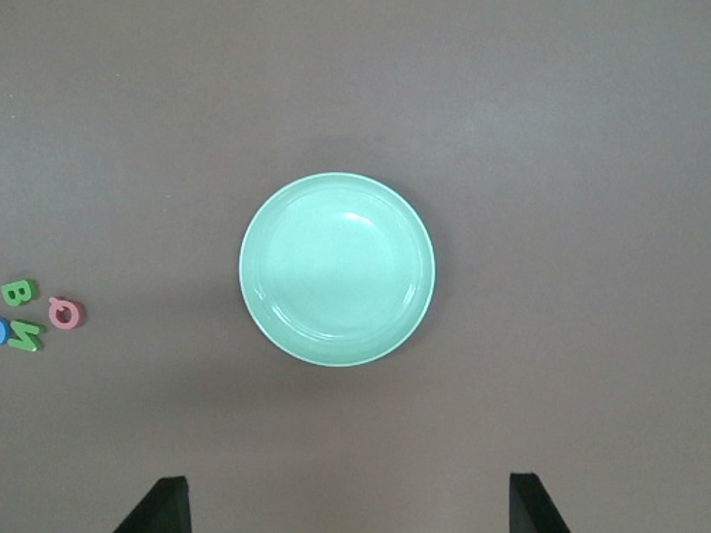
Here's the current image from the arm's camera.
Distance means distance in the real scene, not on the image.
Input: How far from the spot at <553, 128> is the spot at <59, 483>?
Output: 67.9 cm
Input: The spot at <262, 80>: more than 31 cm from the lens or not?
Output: yes
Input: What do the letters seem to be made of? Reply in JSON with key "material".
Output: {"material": "plastic or foam"}
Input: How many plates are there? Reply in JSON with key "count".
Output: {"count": 1}
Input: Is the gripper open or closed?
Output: It's open.
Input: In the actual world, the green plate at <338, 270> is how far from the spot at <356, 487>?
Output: 25.2 cm
